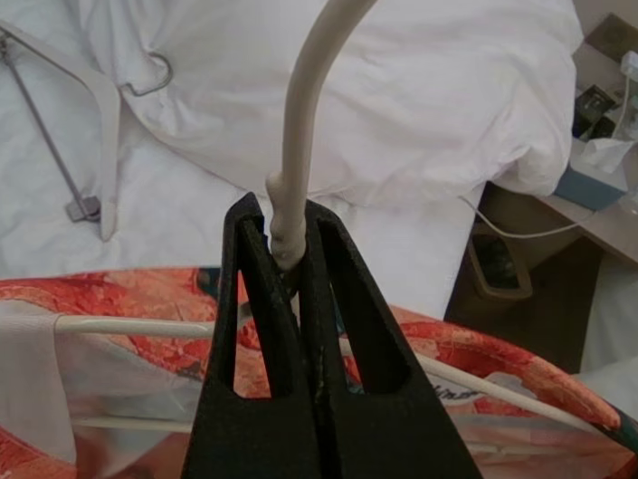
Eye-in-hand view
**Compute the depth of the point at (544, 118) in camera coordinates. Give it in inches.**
The depth is 44.4 inches.

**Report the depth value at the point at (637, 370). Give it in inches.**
About 47.0 inches from the camera.

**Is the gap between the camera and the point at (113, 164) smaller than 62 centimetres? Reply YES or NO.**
NO

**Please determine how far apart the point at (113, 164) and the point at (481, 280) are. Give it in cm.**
~102.5 centimetres

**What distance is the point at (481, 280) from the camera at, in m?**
The camera is 1.569 metres from the point at (481, 280).

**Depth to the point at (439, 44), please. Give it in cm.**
97.2 centimetres from the camera.

